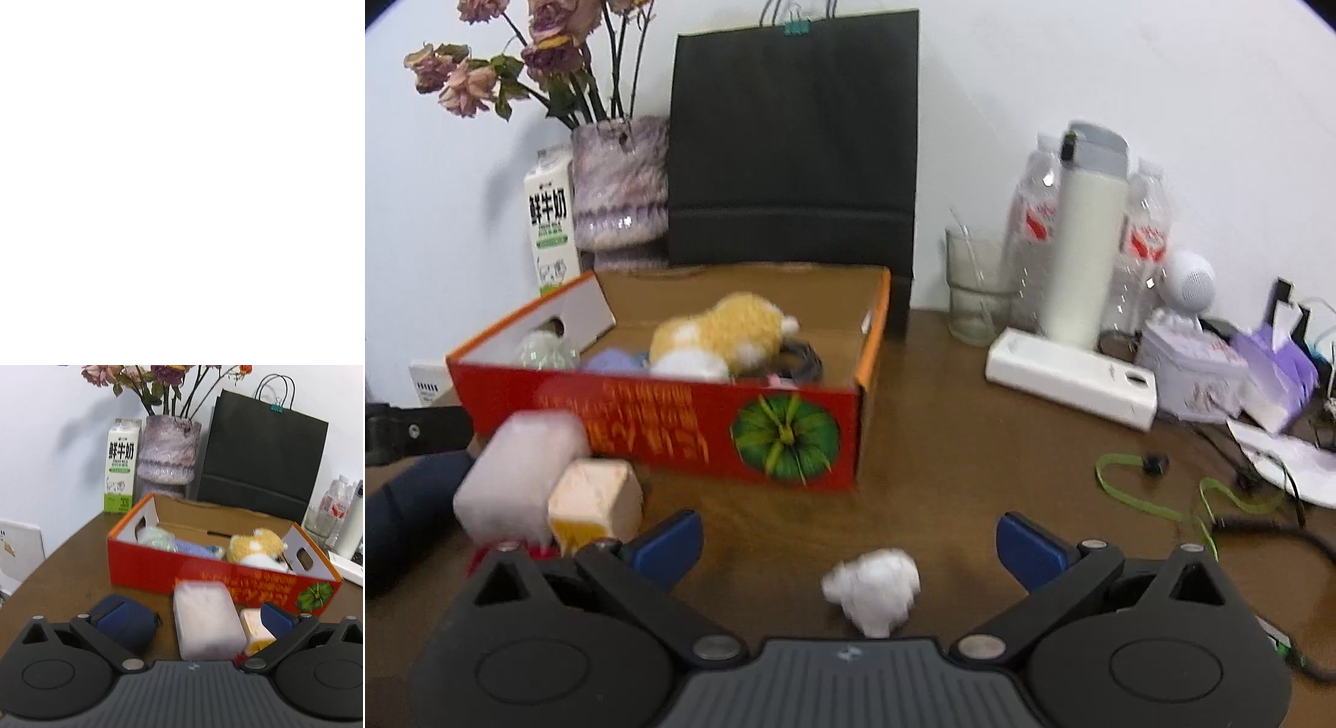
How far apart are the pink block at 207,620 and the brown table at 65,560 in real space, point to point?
245 mm
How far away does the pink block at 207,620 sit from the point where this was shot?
193 mm
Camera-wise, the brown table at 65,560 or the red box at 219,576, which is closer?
The red box
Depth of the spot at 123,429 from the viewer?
406 mm
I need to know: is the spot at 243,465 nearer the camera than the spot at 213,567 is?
No
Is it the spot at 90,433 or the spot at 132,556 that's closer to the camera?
The spot at 132,556
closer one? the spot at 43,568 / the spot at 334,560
The spot at 43,568
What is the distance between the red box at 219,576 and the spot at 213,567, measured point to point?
15 mm
